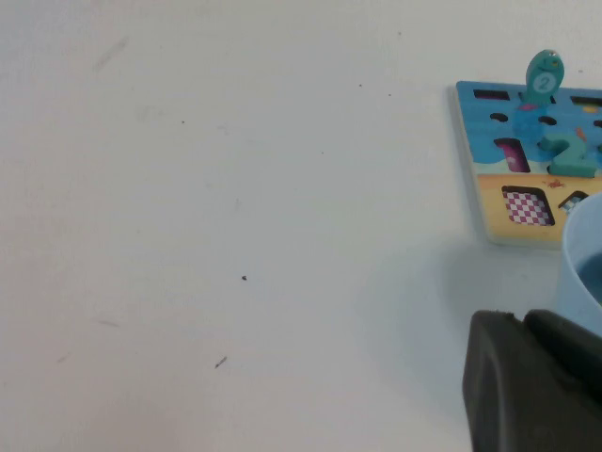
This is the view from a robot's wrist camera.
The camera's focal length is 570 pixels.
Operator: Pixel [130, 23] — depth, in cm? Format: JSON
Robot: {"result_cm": 51.6}
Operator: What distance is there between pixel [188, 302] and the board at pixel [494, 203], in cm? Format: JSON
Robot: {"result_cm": 18.0}
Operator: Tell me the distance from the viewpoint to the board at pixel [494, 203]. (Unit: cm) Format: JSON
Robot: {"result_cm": 32.9}
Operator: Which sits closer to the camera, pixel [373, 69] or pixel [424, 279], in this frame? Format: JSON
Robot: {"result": "pixel [424, 279]"}
